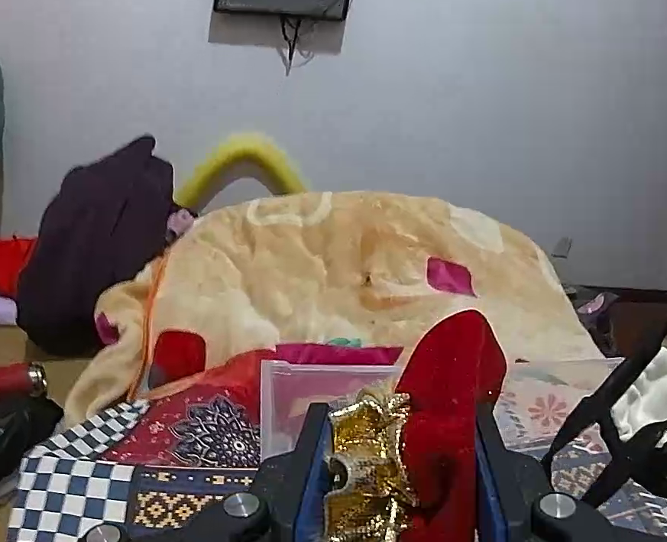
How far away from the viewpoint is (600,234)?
179.0 centimetres

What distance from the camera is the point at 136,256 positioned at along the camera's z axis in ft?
2.384

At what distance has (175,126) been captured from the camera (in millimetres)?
1403

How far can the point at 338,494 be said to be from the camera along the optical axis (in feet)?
0.343

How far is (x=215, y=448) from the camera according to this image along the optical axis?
35.6 cm

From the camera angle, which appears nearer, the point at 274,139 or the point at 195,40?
the point at 195,40

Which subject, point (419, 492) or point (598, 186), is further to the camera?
point (598, 186)

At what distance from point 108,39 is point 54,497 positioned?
1.430 metres

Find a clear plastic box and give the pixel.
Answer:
(318, 394)

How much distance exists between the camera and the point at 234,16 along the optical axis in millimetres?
1267

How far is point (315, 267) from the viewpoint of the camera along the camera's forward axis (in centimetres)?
74.5

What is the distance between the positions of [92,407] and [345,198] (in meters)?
0.540

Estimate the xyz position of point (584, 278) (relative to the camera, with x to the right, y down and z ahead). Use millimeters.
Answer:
(1122, 24, 1897)

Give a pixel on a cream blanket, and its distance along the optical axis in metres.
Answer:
(341, 264), 0.752 metres

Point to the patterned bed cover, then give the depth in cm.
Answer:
(96, 478), 25.3 cm

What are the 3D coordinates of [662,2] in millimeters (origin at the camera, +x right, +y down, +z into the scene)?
(1250, -1115, 1302)

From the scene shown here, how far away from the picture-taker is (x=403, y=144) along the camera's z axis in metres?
1.527

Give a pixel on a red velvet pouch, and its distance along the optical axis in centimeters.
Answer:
(451, 439), 9.9 centimeters

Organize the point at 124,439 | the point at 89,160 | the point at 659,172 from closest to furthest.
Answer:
the point at 124,439, the point at 89,160, the point at 659,172

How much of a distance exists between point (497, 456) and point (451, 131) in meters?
1.565

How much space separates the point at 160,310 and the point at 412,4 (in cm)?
121.6
